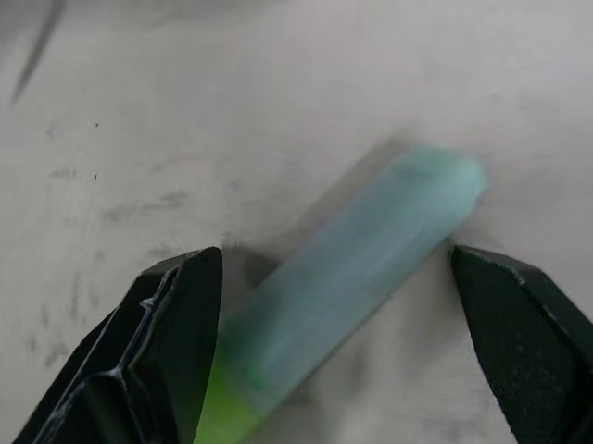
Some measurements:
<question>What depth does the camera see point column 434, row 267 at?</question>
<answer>Approximately 9.6 cm.</answer>
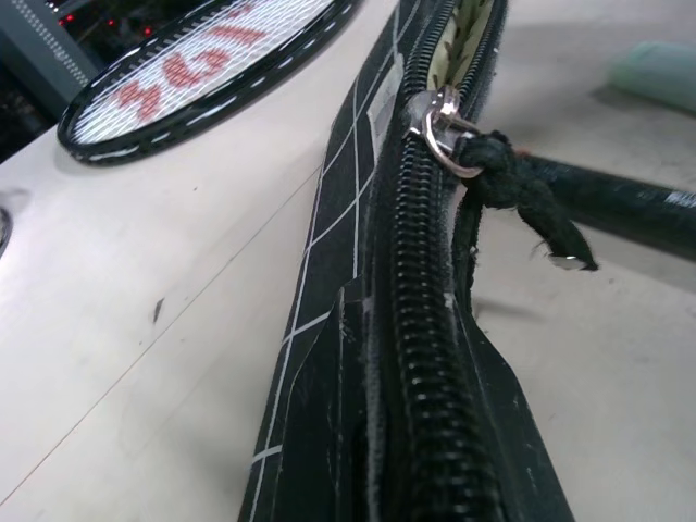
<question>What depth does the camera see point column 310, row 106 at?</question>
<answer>Approximately 28.7 cm.</answer>
